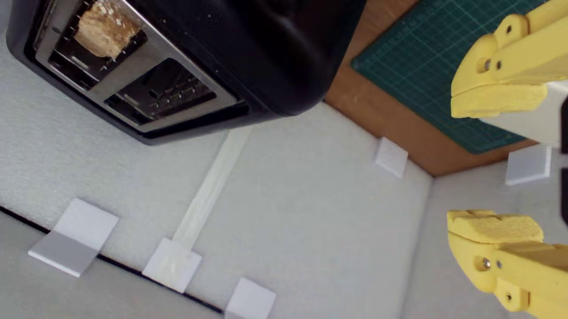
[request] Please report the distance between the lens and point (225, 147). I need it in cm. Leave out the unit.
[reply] 61.1
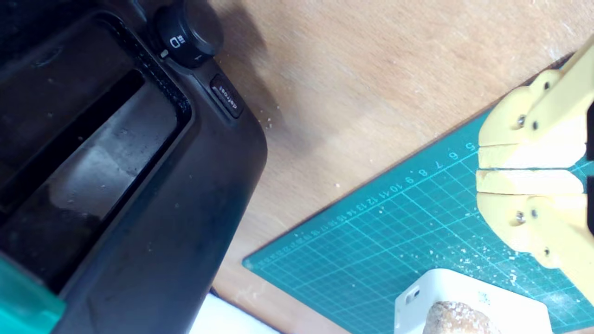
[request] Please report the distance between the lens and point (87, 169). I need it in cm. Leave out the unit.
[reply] 14.9
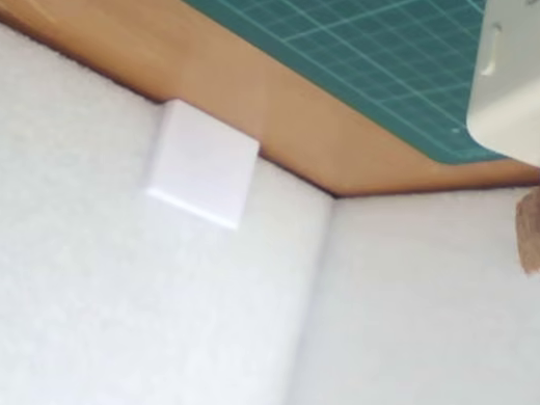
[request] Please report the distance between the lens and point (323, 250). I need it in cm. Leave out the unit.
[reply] 58.4
